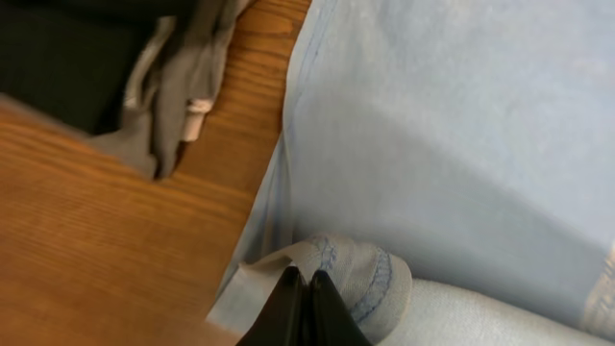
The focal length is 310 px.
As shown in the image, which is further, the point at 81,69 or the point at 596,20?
the point at 596,20

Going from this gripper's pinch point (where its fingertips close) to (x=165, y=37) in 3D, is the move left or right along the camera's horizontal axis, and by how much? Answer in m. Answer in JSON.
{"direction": "left", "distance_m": 0.065}

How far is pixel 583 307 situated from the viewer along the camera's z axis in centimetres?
21.0

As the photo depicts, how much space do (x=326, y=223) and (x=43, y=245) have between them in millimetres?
205

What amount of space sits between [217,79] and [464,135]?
0.537 feet

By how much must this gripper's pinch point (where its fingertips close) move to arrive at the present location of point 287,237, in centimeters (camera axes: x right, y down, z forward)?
(-1.4, 1.1, 12.2)

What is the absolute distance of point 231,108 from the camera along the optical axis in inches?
8.54

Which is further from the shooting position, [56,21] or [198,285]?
[198,285]

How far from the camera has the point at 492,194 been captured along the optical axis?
211 mm

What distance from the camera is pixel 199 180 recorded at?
21.9 cm

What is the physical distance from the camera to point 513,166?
210 mm

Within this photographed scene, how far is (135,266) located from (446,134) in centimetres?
23.7

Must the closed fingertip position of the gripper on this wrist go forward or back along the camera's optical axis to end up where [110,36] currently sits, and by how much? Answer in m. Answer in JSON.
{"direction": "forward", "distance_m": 0.022}

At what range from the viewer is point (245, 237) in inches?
8.60

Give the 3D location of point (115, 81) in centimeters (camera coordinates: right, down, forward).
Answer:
(-7.9, -3.8, 12.7)

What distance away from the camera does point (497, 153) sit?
210mm

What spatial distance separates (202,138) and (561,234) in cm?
25.5

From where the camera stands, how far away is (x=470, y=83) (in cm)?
21.0

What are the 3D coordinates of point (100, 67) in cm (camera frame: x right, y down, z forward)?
(-8.2, -4.2, 12.1)

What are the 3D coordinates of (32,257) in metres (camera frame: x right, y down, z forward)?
(-0.201, 0.061, 0.225)

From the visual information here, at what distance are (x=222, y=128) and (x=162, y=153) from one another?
4.4 centimetres

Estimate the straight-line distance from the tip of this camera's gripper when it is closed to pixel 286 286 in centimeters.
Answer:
1.7

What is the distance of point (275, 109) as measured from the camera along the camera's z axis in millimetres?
216

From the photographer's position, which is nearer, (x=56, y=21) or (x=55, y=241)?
(x=56, y=21)

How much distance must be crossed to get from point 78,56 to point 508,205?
0.823 ft
